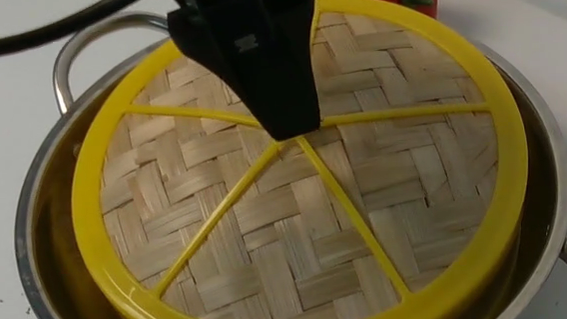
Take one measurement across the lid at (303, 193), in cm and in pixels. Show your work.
Actual size ≈ 22.1 cm
Opposite edges: (85, 262), (521, 125)
Size in the image = √((521 − 85)² + (262 − 125)²) = 457 px
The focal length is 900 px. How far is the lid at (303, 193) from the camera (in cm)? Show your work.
Depth = focal length × actual size ÷ size in the image = 900 × 22.1 ÷ 457 = 43.5 cm
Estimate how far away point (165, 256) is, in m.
0.421
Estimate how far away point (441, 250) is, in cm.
41.5
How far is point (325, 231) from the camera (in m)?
0.421
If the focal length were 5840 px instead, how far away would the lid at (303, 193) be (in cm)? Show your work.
Depth = focal length × actual size ÷ size in the image = 5840 × 22.1 ÷ 457 = 282.4 cm
